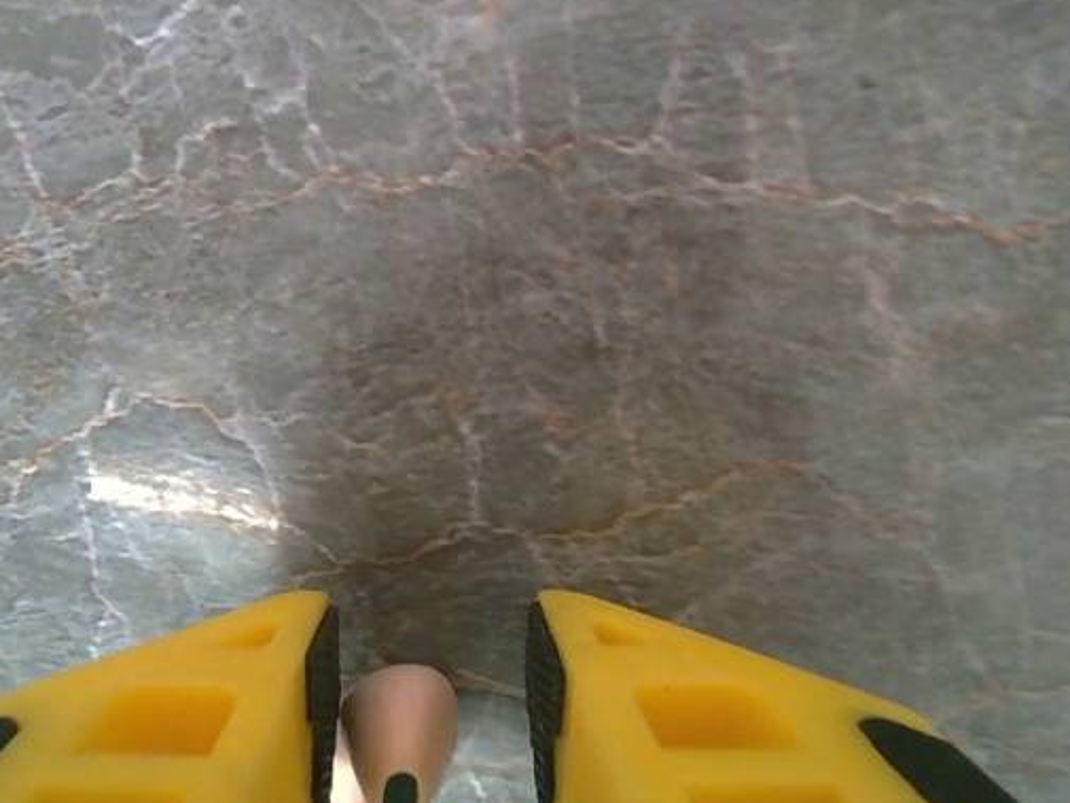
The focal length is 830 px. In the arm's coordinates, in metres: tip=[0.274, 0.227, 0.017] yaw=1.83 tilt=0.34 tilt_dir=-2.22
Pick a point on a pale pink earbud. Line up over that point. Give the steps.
Pale pink earbud: at (399, 748)
Spot straight below the gripper: (439, 617)
Gap right in the picture ≈ -0.003 m
Gap up in the picture ≈ -0.011 m
Picture right, in the arm's axes = (cos(yaw), sin(yaw)) = (cos(1.83), sin(1.83)) = (-0.256, 0.967)
Picture up, in the arm's axes = (-sin(yaw), cos(yaw)) = (-0.967, -0.256)
Move = gap right × picture right + gap up × picture up = -0.003 × (-0.256, 0.967) + (-0.011) × (-0.967, -0.256) = (0.011, 0.000) m
New position = tip + move = (0.274, 0.227) + (0.011, 0.000) = (0.285, 0.227) m
Distance to move = √(0.011² + 0.000²) = 0.011 m
Lined up to begin with (within 0.02 m)? 0.011 < 0.02, so yes
